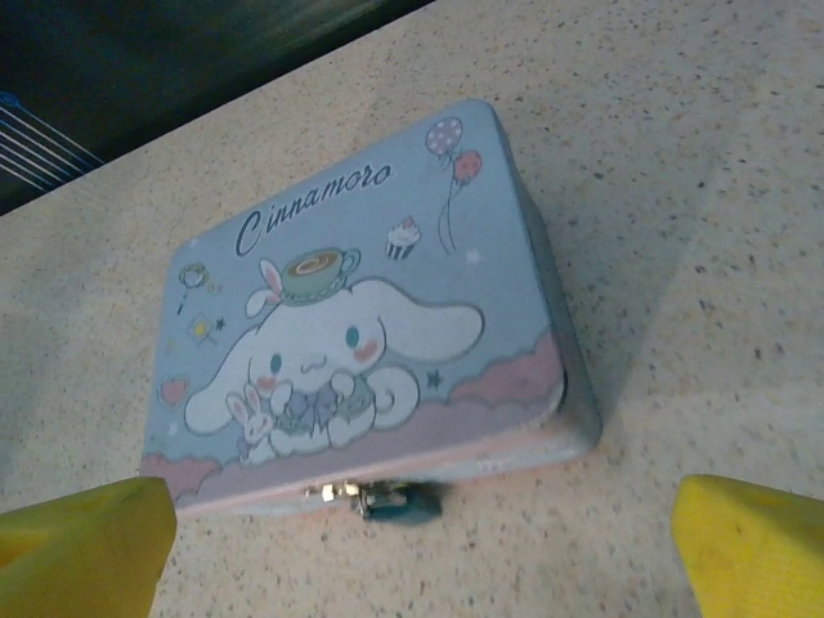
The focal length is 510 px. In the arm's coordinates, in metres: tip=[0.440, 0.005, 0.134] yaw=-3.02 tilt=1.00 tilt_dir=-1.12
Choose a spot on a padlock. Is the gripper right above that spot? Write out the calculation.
Padlock: at (402, 500)
Spot straight below the gripper: (565, 532)
Error right in the picture ~ -0.054 m
Error up in the picture ~ 0.012 m
Picture right, in the arm's axes = (cos(yaw), sin(yaw)) = (cos(-3.02), sin(-3.02)) = (-0.993, -0.121)
Picture up, in the arm's axes = (-sin(yaw), cos(yaw)) = (0.121, -0.993)
Move = error right * picture right + error up * picture up = -0.054 * (-0.993, -0.121) + 0.012 * (0.121, -0.993) = (0.055, -0.005) m
New position = tip + move = (0.440, 0.005) + (0.055, -0.005) = (0.495, 0.000) m
Distance to move = sqrt(0.055**2 + (-0.005)**2) = 0.055 m
Lined up (within 0.02 m)? 0.055 >= 0.02, so no
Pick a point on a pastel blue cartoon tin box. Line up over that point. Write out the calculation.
Pastel blue cartoon tin box: at (362, 296)
Spot straight below the gripper: (565, 532)
Error right in the picture ~ -0.045 m
Error up in the picture ~ 0.076 m
Picture right, in the arm's axes = (cos(yaw), sin(yaw)) = (cos(-3.02), sin(-3.02)) = (-0.993, -0.121)
Picture up, in the arm's axes = (-sin(yaw), cos(yaw)) = (0.121, -0.993)
Move = error right * picture right + error up * picture up = -0.045 * (-0.993, -0.121) + 0.076 * (0.121, -0.993) = (0.054, -0.070) m
New position = tip + move = (0.440, 0.005) + (0.054, -0.070) = (0.494, -0.065) m
Distance to move = sqrt(0.054**2 + (-0.070)**2) = 0.088 m
Lined up already (within 0.02 m)? 0.088 >= 0.02, so no
